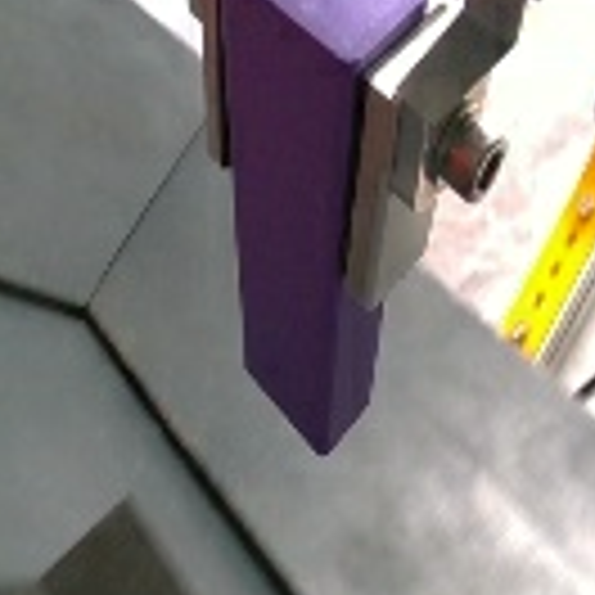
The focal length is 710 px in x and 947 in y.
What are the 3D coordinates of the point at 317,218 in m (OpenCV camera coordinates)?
(0.004, -0.011, 0.131)

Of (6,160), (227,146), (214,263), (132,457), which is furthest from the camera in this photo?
(214,263)

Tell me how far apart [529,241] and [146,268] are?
303 mm

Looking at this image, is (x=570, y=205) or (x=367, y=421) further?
(x=570, y=205)

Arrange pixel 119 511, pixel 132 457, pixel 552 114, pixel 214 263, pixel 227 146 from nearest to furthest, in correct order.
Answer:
pixel 227 146 < pixel 119 511 < pixel 132 457 < pixel 214 263 < pixel 552 114

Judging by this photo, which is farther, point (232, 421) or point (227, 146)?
point (232, 421)

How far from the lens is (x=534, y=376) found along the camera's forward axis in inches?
17.58

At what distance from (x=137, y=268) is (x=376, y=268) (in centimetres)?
40.5

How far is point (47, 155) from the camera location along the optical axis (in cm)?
47.2

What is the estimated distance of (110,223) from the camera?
20.18 inches

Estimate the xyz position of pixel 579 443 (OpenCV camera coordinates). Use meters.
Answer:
(0.164, 0.064, 0.415)

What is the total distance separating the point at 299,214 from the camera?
0.443 feet

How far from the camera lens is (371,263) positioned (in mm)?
123

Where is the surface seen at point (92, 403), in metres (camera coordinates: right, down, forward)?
(-0.119, 0.046, 0.404)

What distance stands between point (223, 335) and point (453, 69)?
0.370m

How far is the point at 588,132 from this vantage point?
55.4 cm

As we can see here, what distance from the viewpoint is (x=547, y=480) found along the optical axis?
401mm

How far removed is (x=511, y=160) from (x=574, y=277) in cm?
10.4

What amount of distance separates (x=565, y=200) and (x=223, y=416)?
0.310 meters

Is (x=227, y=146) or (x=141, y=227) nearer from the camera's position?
(x=227, y=146)

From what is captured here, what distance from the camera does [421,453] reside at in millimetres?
411

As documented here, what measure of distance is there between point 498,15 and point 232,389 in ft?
1.149

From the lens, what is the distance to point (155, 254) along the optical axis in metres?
0.516
